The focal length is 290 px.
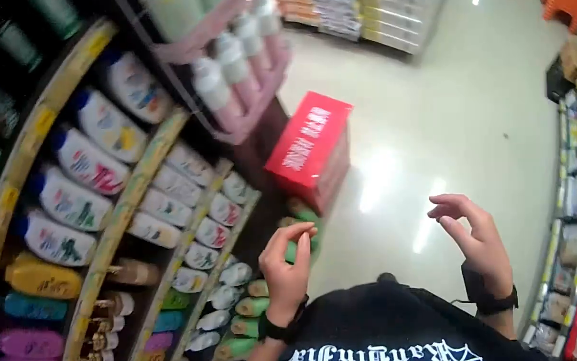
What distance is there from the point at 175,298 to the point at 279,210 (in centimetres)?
58.3

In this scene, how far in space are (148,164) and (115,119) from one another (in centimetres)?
13.4

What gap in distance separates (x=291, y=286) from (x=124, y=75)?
0.472 metres

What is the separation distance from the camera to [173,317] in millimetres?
975

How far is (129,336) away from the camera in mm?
723

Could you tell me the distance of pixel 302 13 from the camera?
1715mm

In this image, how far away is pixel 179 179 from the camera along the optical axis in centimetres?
72.4

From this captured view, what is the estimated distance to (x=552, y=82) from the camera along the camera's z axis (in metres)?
1.315

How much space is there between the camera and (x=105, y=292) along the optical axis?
0.664m

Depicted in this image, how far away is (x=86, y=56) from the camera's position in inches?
13.44

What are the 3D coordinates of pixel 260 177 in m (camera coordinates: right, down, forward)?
(-0.109, -0.010, 1.140)

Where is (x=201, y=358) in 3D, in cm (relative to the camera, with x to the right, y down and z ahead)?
(-46.4, 90.2, 125.2)

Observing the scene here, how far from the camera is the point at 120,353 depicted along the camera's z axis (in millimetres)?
703

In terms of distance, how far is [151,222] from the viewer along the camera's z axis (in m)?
0.681

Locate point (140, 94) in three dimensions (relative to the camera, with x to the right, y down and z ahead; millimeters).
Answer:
(-301, -168, 516)
